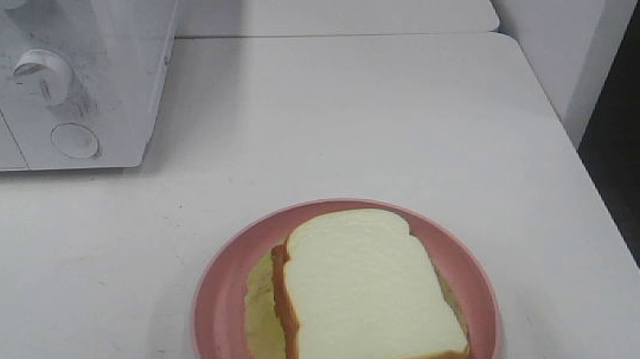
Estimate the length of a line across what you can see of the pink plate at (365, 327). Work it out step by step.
Physical size ≈ 20.3 cm
Endpoints: (193, 327), (499, 327)
Size in pixels = 499 - 193 = 306 px
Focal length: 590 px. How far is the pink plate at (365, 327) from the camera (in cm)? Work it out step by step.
Distance from the camera = focal length · physical size / size in pixels = 590 · 20.3 / 306 = 39.1 cm
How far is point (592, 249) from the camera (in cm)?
47.9
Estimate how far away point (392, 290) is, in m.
0.380
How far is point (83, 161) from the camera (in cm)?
49.9
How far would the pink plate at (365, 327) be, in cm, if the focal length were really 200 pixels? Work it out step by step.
Distance from the camera = focal length · physical size / size in pixels = 200 · 20.3 / 306 = 13.3 cm
